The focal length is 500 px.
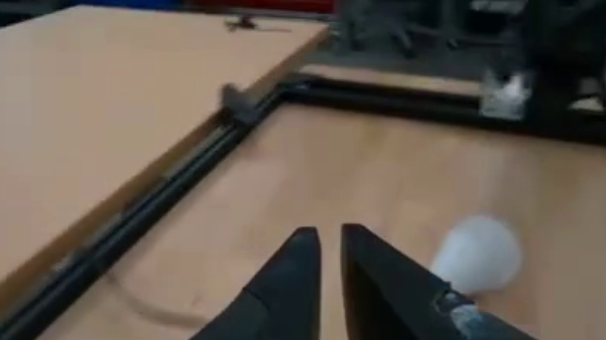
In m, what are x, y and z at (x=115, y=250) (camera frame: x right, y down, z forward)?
(-0.161, 0.069, 0.427)

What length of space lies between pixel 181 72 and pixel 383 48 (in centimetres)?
310.1

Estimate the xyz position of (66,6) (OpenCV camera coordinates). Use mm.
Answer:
(-1618, -1113, 3334)

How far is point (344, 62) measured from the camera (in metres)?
3.459

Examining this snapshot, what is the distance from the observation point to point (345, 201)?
1.714 ft

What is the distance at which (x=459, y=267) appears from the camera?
385 millimetres

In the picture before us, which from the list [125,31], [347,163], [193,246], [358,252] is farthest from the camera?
[125,31]

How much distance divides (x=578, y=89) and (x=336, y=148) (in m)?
0.305

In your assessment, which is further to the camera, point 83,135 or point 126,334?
point 83,135

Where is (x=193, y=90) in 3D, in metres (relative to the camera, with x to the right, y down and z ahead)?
(-0.173, -0.125, 0.784)

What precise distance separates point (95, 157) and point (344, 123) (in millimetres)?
323

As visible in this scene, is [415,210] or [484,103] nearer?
[415,210]

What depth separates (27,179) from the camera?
546mm

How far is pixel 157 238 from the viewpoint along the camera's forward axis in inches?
18.12

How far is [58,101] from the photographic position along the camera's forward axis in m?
0.743

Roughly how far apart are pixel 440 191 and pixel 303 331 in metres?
0.498

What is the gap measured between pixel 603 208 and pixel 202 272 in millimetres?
400

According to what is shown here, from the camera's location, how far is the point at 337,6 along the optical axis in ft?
11.972

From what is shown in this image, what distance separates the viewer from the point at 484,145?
63.6 centimetres

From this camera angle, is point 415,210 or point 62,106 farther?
point 62,106

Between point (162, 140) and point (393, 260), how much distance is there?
0.579 m

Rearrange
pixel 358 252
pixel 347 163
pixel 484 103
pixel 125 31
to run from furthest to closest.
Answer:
pixel 125 31, pixel 484 103, pixel 347 163, pixel 358 252

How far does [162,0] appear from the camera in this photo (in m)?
3.320
